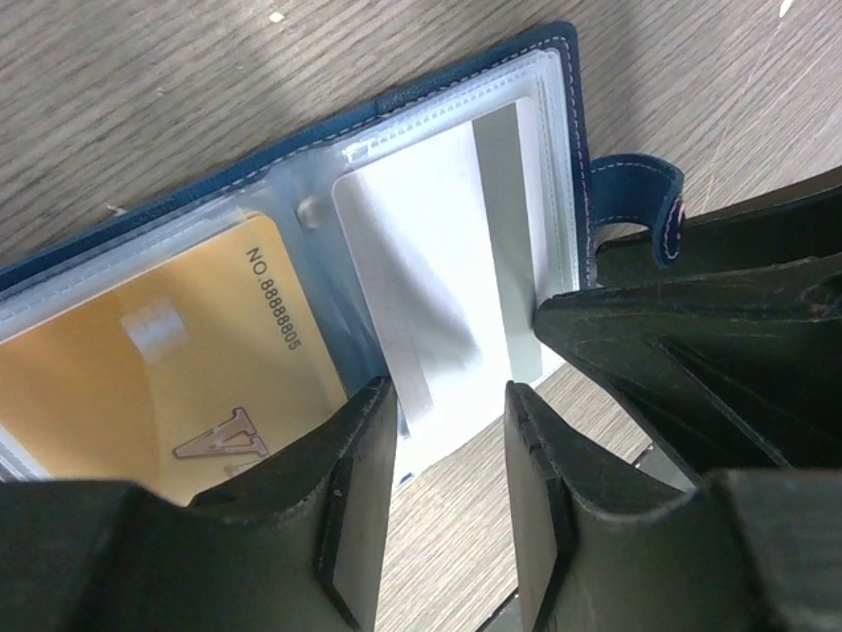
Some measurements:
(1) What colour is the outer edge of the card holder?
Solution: Dark blue
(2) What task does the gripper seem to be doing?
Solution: It seems to be putting a card into a card holder or taking one out.
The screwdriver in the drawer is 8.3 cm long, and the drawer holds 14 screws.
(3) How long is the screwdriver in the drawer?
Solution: 8.3 cm
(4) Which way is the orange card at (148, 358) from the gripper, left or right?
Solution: left
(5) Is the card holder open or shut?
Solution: The card holder is lying open.
